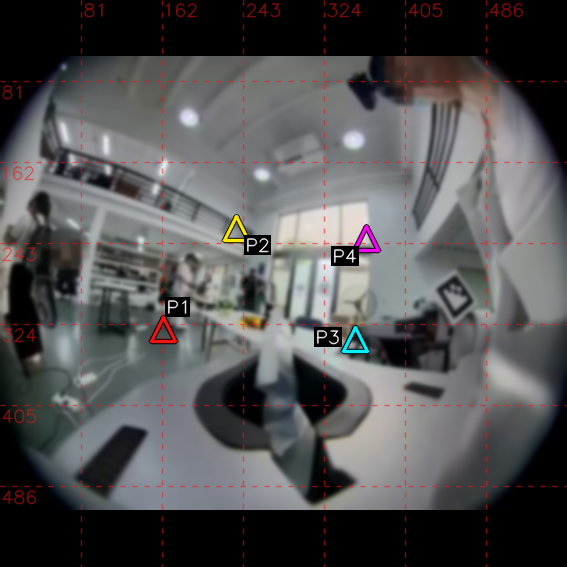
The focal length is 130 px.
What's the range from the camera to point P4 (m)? roughly 3.50 metres
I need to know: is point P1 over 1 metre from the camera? yes
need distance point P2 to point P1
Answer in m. roughly 4.36 metres
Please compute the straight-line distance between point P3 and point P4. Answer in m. roughly 2.89 metres
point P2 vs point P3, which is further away point P2
